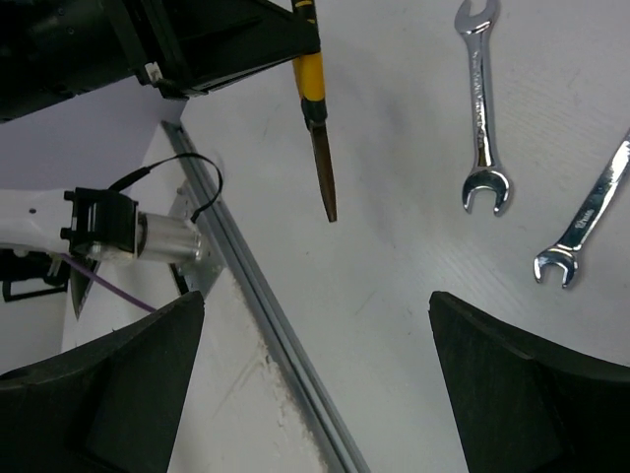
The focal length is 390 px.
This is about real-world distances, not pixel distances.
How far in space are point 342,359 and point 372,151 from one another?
0.620 feet

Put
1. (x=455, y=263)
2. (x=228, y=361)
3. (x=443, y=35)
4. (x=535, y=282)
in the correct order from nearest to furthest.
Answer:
(x=535, y=282)
(x=455, y=263)
(x=443, y=35)
(x=228, y=361)

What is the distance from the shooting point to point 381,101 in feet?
1.15

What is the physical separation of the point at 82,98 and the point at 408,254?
620mm

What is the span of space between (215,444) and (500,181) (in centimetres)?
42.6

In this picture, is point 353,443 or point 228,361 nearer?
point 353,443

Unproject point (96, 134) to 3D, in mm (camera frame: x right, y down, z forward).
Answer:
(-398, -187, 684)

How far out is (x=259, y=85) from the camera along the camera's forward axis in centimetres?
50.7

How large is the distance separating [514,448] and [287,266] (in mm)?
342

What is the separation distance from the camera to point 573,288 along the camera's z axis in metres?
0.23

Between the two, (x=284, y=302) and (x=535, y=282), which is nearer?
(x=535, y=282)

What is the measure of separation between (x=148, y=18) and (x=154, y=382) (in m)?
0.19

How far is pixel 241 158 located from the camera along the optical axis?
515mm

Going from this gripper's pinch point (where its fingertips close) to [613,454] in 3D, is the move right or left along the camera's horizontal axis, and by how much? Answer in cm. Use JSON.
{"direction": "right", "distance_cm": 4.7}

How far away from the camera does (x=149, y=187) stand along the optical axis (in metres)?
0.73

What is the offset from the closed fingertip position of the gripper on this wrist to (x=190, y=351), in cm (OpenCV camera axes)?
(-4.2, 1.5, -1.6)

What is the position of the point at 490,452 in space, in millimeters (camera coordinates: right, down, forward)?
(43, 54, 96)

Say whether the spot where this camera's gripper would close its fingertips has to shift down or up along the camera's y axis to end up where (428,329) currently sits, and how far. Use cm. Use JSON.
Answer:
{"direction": "down", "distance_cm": 4.4}

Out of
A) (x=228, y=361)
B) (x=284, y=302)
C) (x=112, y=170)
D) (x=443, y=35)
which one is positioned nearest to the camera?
(x=443, y=35)

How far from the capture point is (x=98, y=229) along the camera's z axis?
44.2 cm

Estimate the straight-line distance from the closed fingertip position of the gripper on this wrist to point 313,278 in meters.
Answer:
0.24

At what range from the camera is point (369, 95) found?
363mm

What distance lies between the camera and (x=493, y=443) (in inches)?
3.70

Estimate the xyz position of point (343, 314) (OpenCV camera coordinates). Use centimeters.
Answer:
(2.1, 6.8, 35.1)

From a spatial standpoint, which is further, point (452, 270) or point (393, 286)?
point (393, 286)

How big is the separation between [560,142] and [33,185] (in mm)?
805

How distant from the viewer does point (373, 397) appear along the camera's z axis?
0.32m
